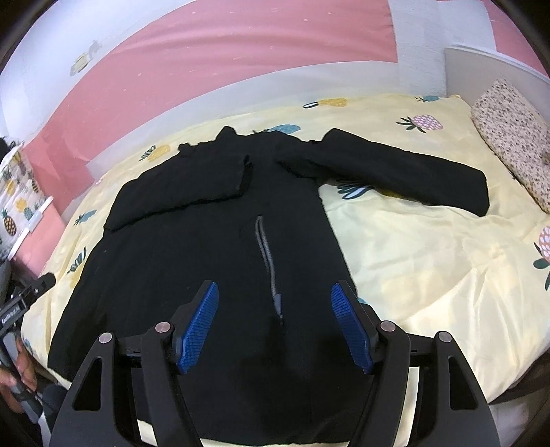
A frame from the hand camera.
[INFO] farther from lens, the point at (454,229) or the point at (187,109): the point at (187,109)
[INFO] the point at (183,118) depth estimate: 0.780 m
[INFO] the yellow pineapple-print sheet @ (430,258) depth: 0.215 m
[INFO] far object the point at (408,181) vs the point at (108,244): the point at (108,244)
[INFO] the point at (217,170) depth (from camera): 0.400 m
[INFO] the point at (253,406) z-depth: 0.129 m
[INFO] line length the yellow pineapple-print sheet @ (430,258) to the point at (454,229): 0.079 m
